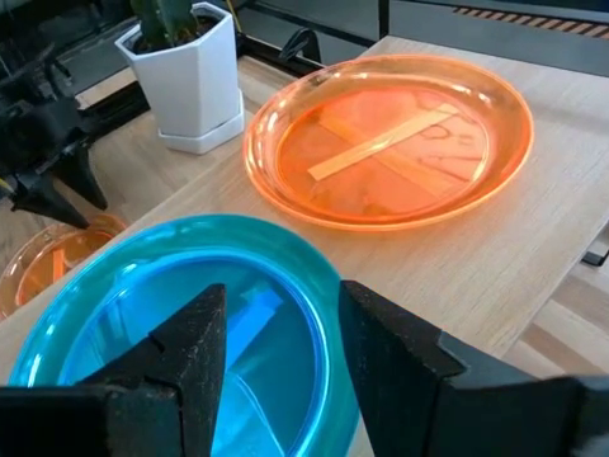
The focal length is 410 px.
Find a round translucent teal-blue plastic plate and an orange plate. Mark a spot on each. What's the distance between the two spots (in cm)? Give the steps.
Round translucent teal-blue plastic plate: pixel (289, 408), depth ≈ 15.1 cm
Orange plate: pixel (387, 141), depth ≈ 24.5 cm
Gap across the image ≈ 13.5 cm
Depth gap = 24.5 − 15.1 = 9.4 cm
Straight-line distance = √(gap across the image² + depth gap²) = √(13.5² + 9.4²) = 16.5 cm
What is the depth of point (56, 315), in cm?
19.7
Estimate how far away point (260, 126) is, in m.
0.27
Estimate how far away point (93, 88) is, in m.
0.77
